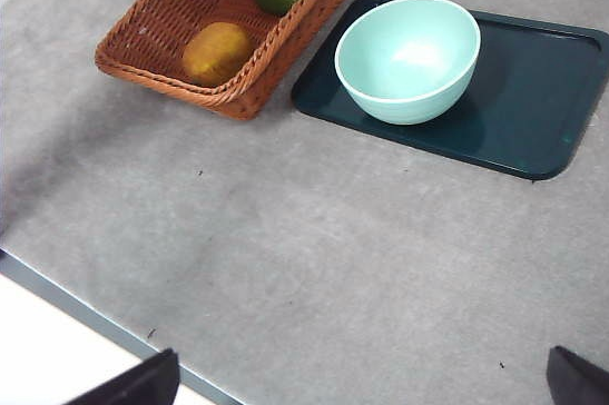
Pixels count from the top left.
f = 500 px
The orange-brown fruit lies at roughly 473 mm from the camera.
